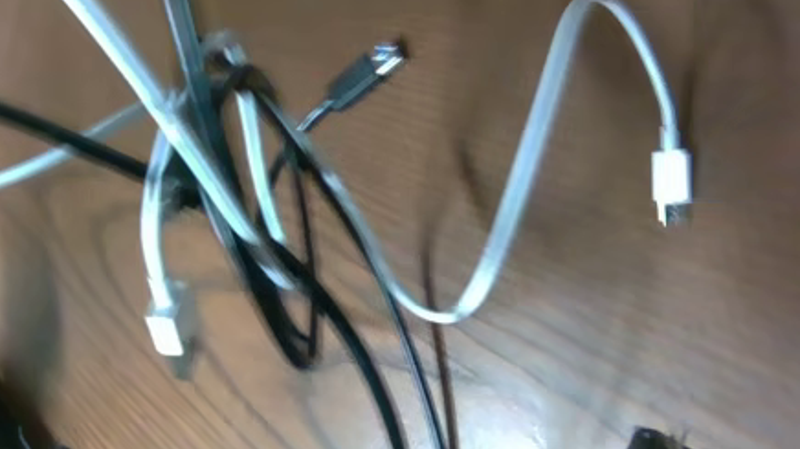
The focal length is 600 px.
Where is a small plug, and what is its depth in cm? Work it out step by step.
Position in the image: (668, 158)
Opposite edges: (671, 149), (671, 224)
Size in pixels = 224 - 149 = 75 px
Actual size ≈ 2.5 cm
Distance = focal length × actual size / size in pixels = 600 × 2.5 / 75 = 20.0 cm
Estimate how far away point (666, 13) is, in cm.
20.6
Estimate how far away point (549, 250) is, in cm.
22.2
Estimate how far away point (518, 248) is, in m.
0.230
